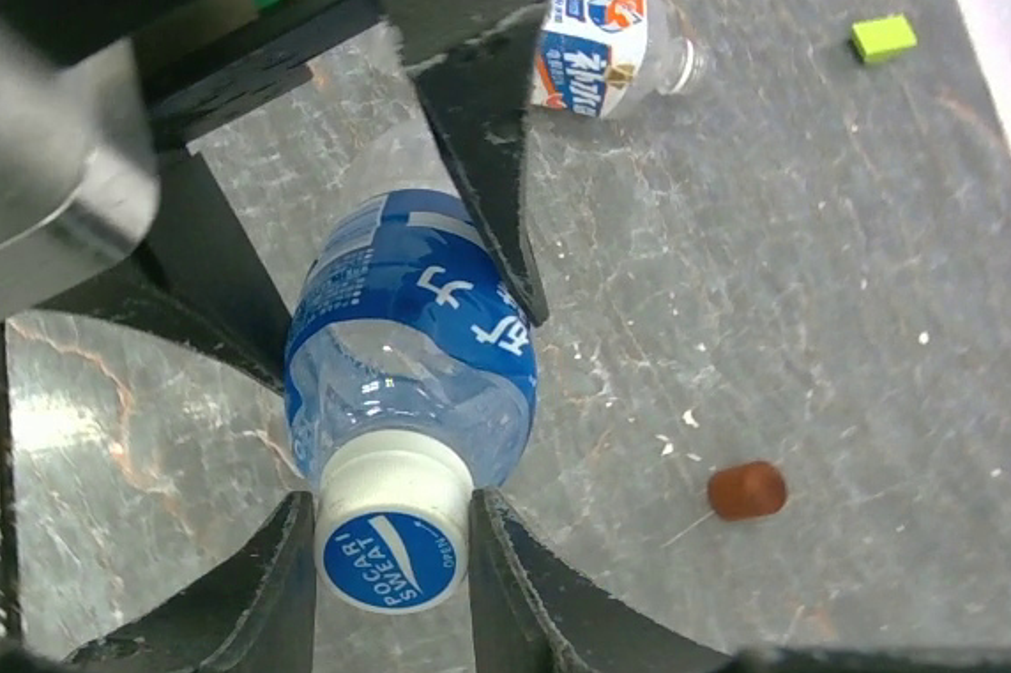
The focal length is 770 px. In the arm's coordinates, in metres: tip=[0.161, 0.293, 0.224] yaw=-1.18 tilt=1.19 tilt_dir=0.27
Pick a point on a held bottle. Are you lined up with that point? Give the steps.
Held bottle: at (414, 345)
Spot straight below the gripper: (394, 503)
Gap right in the picture ≈ 0.006 m
Gap up in the picture ≈ 0.035 m
Picture right, in the arm's axes = (cos(yaw), sin(yaw)) = (cos(-1.18), sin(-1.18)) = (0.381, -0.925)
Picture up, in the arm's axes = (-sin(yaw), cos(yaw)) = (0.925, 0.381)
Move = gap right × picture right + gap up × picture up = 0.006 × (0.381, -0.925) + 0.035 × (0.925, 0.381) = (0.035, 0.008) m
Target = tip + move = (0.161, 0.293) + (0.035, 0.008) = (0.196, 0.301) m
Length of the move = √(0.035² + 0.008²) = 0.036 m
Lined up (within 0.02 m)? 0.036 ≥ 0.02, so no
